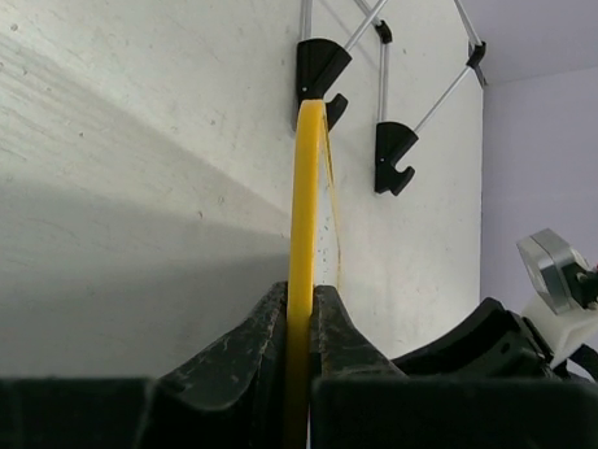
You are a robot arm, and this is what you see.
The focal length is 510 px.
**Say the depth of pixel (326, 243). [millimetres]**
406 mm.

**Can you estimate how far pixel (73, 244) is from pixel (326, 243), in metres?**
0.219 m.

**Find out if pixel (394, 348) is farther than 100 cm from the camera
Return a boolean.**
False

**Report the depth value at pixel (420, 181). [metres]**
0.612 m.

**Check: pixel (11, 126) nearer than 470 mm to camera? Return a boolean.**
True

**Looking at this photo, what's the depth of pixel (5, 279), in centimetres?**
19.7 cm.

